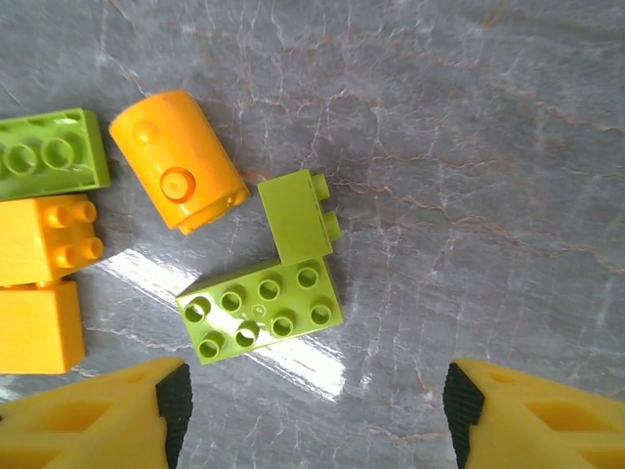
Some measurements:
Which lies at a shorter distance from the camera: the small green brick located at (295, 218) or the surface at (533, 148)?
small green brick located at (295, 218)
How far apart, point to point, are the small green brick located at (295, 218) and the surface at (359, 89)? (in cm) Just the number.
6.5
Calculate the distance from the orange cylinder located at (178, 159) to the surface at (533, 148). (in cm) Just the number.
14.4
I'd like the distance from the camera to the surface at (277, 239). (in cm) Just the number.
13.8
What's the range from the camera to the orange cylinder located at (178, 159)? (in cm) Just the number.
13.7
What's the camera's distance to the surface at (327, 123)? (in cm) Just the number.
16.2
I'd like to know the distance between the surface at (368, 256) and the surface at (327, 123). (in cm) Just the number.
6.0
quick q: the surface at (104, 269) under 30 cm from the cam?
Yes.
